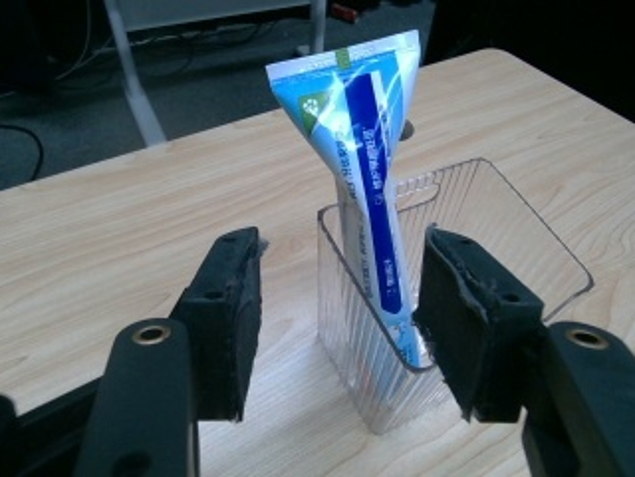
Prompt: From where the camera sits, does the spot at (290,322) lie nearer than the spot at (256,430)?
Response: No.

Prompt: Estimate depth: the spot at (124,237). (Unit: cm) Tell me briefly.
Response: Depth: 34.4 centimetres.

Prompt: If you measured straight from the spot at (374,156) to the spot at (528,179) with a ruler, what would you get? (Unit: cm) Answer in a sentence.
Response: It comes to 29.9 centimetres.

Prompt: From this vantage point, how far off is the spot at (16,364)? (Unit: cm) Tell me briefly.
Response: Somewhere near 27.0 centimetres.

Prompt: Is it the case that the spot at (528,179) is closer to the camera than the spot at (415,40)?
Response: No.

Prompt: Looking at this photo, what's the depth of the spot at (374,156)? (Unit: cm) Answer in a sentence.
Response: It's about 18.0 centimetres away.

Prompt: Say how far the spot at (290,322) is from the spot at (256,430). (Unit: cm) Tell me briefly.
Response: roughly 7.5 centimetres

